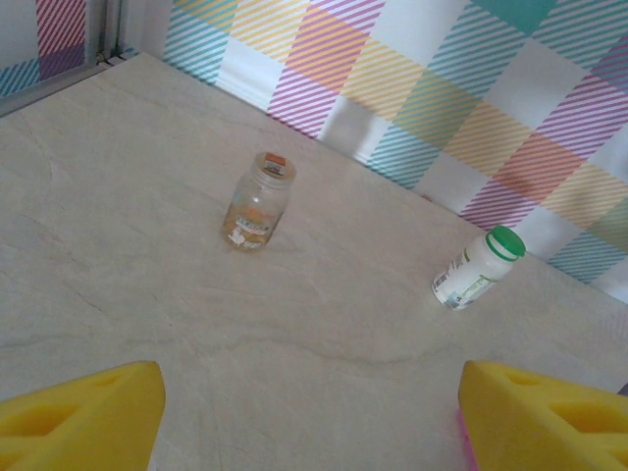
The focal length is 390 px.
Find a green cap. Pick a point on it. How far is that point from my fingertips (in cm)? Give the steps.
Where the fingertips would meet: at (311, 382), depth: about 9.3 cm
Green cap: at (507, 241), depth: about 40.0 cm
Forward = object depth - fingertip depth = 40.0 - 9.3 = 30.7 cm
Right of the fingertips: about 20.7 cm
Down from the fingertips: about -3.0 cm
Distance = sqrt(forward^2 + right^2 + down^2) = sqrt(30.7^2 + 20.7^2 + (-3.0)^2) = 37.1 cm
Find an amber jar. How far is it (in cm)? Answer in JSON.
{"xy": [257, 201], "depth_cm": 34.5}
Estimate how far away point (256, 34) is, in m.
0.53
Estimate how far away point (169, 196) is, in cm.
39.3
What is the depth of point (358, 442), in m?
0.30
